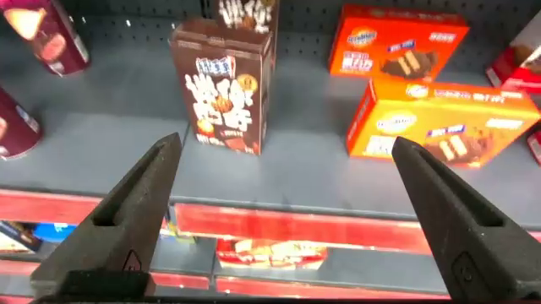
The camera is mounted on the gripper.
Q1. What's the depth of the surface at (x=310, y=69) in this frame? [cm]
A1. 45.6 centimeters

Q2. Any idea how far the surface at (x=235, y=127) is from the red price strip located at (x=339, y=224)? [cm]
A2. 16.1 centimeters

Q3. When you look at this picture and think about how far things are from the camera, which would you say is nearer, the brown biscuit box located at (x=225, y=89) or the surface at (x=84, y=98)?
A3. The brown biscuit box located at (x=225, y=89)

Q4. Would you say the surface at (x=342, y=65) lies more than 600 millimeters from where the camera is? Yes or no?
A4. No

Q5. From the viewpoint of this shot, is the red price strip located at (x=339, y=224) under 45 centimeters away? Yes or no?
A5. Yes

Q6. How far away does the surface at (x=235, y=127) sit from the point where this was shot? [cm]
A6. 31.9 centimeters

